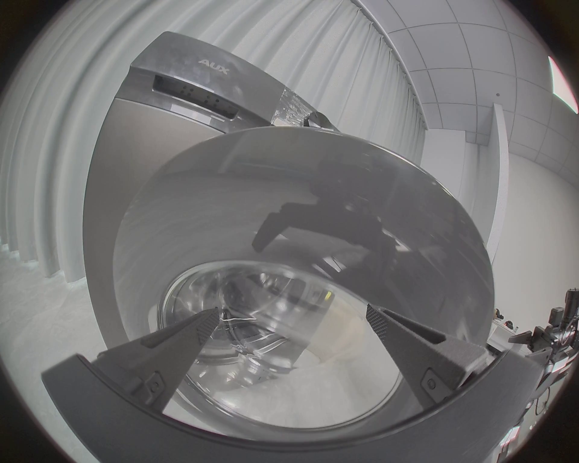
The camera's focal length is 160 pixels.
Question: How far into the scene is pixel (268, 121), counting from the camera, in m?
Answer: It's roughly 0.192 meters from the lens.

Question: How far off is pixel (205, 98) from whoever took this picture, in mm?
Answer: Pixel (205, 98) sits about 147 millimeters away.

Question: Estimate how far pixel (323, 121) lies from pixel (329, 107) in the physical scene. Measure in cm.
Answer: ~83.8 centimeters

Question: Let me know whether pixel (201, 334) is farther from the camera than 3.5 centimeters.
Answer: yes

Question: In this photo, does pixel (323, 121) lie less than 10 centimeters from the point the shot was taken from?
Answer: no

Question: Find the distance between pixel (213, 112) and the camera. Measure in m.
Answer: Around 0.159 meters.

